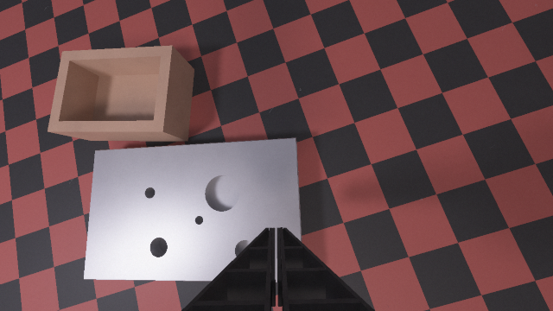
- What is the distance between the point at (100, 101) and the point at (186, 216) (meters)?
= 0.13
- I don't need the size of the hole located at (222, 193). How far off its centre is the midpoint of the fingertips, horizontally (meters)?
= 0.05
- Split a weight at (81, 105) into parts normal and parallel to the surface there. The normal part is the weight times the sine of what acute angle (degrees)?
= 0
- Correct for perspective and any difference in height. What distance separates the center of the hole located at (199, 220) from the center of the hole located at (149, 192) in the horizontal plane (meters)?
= 0.04
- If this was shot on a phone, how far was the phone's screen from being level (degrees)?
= 10
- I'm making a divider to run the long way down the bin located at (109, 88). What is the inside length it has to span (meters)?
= 0.07
